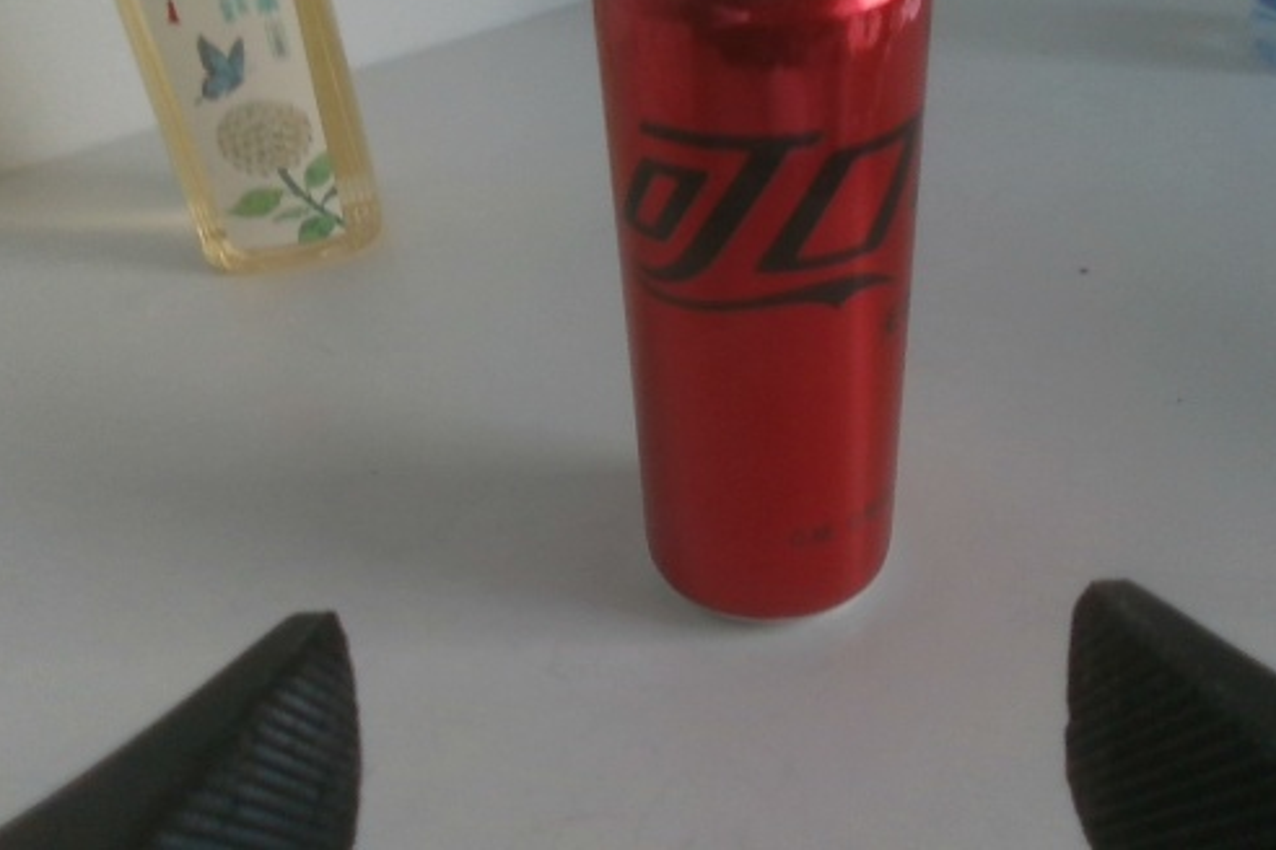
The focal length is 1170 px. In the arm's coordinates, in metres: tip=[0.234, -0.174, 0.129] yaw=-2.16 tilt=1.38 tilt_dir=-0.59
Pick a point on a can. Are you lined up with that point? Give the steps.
Can: at (763, 255)
Going straight down, the gripper lands: below the image
Error right in the image ≈ 0.010 m
Error up in the image ≈ 0.096 m
Image right, in the arm's axes = (cos(yaw), sin(yaw)) = (cos(-2.16), sin(-2.16)) = (-0.556, -0.831)
Image up, in the arm's axes = (-sin(yaw), cos(yaw)) = (0.831, -0.556)
Move = error right · image right + error up · image up = 0.010 · (-0.556, -0.831) + 0.096 · (0.831, -0.556) = (0.074, -0.062) m
New position = tip + move = (0.234, -0.174) + (0.074, -0.062) = (0.308, -0.236) m
Length of the move = √(0.074² + (-0.062)²) = 0.097 m
Lined up (within 0.02 m)? 0.097 ≥ 0.02, so no
